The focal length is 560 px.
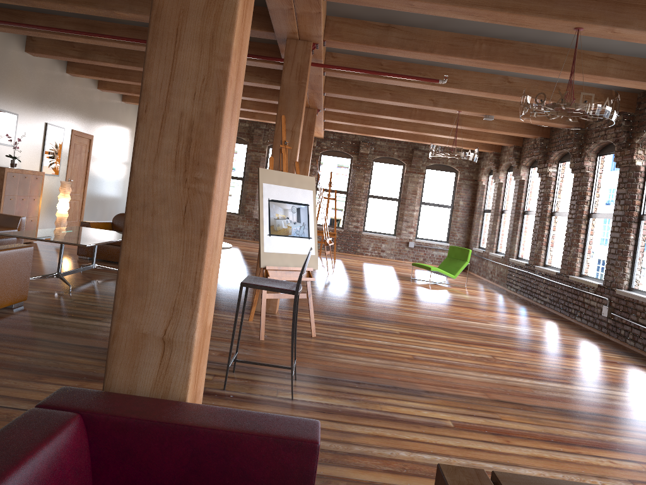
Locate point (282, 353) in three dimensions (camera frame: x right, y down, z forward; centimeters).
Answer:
(-34, 116, 475)

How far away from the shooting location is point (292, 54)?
20.5 feet

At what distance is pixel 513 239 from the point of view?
12101 millimetres

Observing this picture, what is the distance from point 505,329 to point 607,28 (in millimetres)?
3936

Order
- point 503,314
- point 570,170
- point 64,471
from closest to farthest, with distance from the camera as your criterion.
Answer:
point 64,471, point 503,314, point 570,170

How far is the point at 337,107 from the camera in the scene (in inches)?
419

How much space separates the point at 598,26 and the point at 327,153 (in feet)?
36.3

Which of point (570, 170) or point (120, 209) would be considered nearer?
point (570, 170)

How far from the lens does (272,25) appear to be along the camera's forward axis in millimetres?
5857

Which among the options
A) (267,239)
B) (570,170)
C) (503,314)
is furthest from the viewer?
(570,170)

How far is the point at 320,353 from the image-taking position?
4.91m

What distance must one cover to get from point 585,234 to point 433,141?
5.20 meters

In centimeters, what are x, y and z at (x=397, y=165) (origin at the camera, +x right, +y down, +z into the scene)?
(210, -144, 1566)

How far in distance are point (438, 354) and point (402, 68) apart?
407cm

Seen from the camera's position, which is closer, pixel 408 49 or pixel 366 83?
pixel 408 49

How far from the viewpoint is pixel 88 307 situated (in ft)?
17.8

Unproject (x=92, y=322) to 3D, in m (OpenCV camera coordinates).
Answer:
(-2.03, 0.93, 4.92)

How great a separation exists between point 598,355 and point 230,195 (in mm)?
11122

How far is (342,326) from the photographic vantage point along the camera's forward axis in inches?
241

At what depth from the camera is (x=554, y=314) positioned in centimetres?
926

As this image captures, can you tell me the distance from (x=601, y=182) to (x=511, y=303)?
2576mm

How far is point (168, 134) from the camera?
1868 millimetres

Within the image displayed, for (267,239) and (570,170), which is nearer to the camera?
(267,239)
